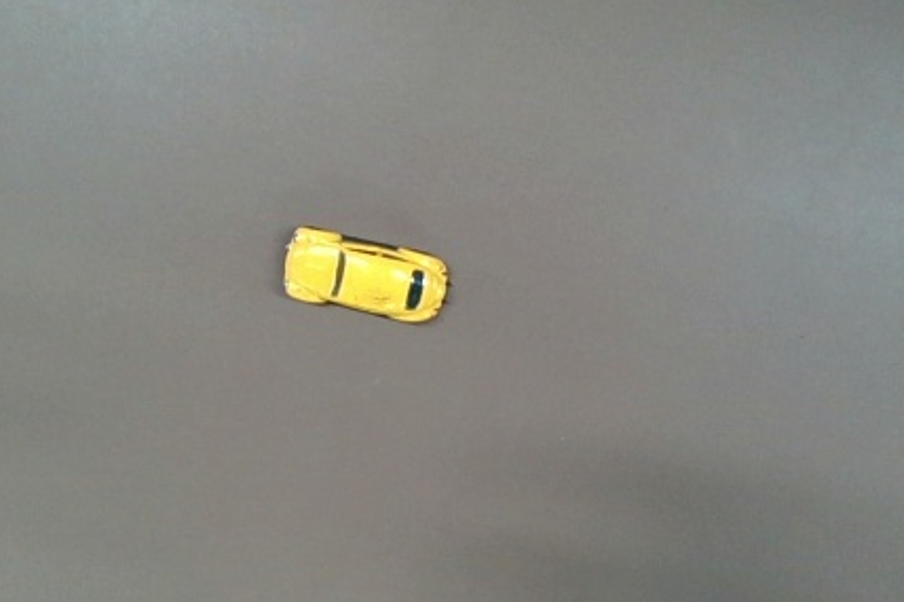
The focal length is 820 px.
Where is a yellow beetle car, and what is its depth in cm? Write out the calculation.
Pixel: (332, 267)
Edge pixels: (285, 260), (447, 292)
Apparent size = sqrt((447 - 285)**2 + (292 - 260)**2) = 165 px
Real size ~ 10.6 cm
Distance from the camera = focal length * real size / apparent size = 820 * 10.6 / 165 = 52.7 cm
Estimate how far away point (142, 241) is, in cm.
55.3
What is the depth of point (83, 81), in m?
0.535
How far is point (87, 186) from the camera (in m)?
0.547
